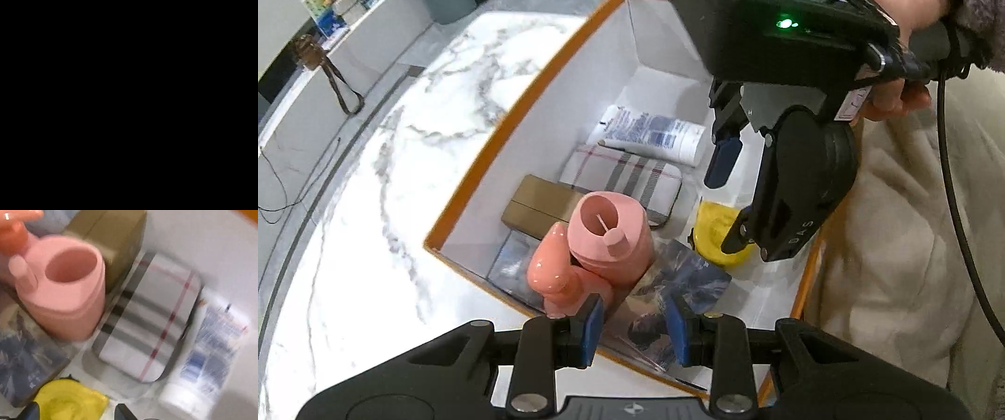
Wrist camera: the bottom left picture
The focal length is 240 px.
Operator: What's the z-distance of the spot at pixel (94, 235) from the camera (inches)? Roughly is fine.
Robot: 6 in
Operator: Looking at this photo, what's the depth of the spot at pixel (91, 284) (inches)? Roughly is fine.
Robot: 5 in
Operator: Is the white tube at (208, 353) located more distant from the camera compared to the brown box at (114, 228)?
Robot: yes
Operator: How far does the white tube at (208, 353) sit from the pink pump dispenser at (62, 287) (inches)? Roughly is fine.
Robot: 5 in
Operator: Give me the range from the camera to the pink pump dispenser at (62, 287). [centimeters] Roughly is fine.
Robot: 13 cm
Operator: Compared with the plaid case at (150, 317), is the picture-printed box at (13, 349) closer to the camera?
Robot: yes
